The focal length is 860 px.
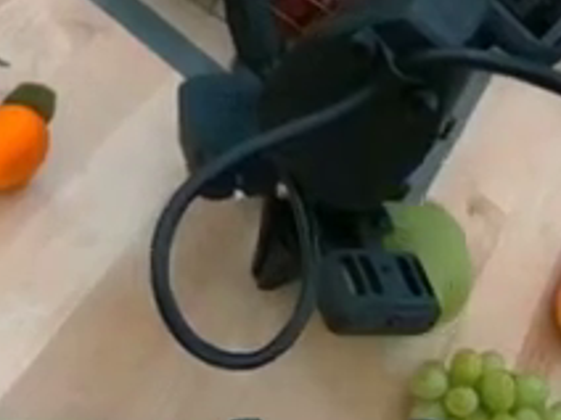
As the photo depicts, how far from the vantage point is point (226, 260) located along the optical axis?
1.572 feet

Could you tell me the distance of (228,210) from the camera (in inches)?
19.56

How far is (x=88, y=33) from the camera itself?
0.511m

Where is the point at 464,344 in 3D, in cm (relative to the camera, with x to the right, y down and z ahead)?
(11.4, 8.5, 53.2)

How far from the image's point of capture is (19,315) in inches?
16.08

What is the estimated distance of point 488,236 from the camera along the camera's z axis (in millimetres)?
585

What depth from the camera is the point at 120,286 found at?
0.442 metres

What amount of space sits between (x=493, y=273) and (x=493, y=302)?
2.2cm

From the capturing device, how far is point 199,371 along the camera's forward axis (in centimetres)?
43.9

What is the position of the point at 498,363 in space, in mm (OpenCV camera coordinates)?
(123, 88, 482)

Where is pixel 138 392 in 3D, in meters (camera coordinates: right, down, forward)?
(-0.070, 0.091, 0.418)

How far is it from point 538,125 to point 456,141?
92 millimetres

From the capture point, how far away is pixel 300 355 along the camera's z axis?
47.2 cm

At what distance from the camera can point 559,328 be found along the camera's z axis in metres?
0.577
